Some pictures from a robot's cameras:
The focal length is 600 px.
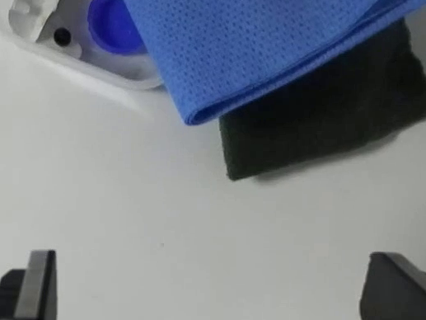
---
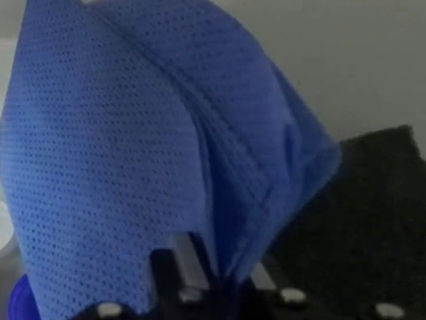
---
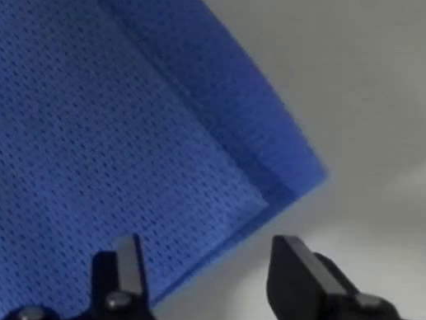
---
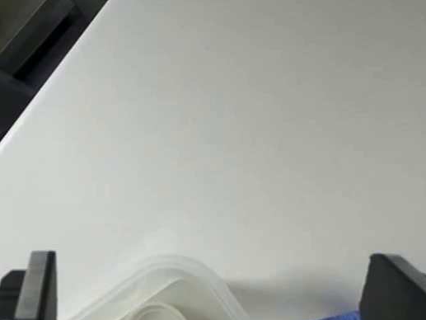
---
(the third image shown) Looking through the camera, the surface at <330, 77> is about twenty-six centimetres away.
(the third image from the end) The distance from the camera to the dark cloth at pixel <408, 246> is twenty-eight centimetres.
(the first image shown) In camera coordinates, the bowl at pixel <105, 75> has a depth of thirty-four centimetres.
